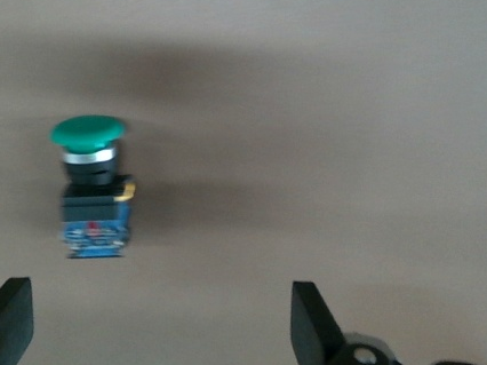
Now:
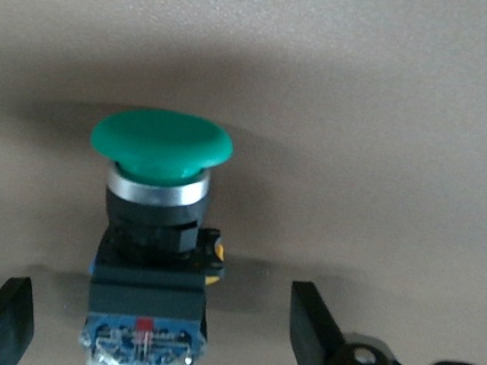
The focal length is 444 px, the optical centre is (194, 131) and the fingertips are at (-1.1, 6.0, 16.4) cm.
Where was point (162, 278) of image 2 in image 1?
[97, 200]
